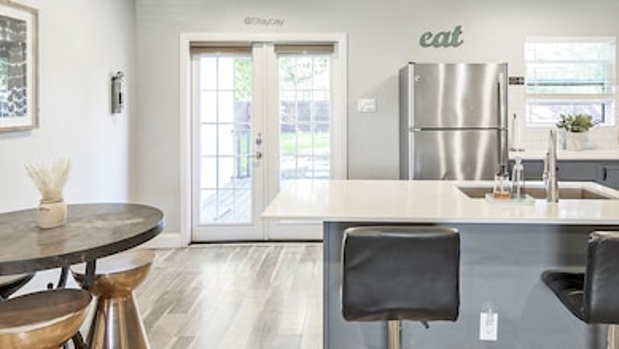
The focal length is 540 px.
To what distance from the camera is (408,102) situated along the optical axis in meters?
4.55

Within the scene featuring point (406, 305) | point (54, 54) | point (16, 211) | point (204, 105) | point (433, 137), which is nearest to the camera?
point (406, 305)

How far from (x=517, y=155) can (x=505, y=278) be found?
1.80 ft

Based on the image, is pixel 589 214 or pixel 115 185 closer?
pixel 589 214

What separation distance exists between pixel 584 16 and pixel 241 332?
13.7 feet

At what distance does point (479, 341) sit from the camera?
7.91 feet

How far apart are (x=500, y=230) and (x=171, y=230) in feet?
12.1

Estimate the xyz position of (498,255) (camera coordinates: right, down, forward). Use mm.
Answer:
(845, 361, 2369)

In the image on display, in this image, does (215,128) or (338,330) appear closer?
(338,330)

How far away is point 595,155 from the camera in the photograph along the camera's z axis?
4.42 meters

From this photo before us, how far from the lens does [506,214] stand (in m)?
2.11

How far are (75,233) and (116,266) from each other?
44cm

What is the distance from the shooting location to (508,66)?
4792 mm

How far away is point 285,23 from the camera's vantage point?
202 inches

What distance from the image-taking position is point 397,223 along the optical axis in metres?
2.21

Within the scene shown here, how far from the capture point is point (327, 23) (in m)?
5.09

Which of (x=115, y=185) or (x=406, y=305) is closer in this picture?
(x=406, y=305)

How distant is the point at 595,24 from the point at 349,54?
2.34 m

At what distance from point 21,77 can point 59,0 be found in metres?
0.75

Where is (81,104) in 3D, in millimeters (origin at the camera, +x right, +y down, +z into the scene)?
(-1655, -516, 4092)

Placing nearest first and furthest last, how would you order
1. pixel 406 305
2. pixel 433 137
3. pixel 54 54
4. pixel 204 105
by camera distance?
pixel 406 305
pixel 54 54
pixel 433 137
pixel 204 105

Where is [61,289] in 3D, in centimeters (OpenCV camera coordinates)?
(-102, 47, 234)

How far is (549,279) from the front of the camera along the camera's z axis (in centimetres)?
218
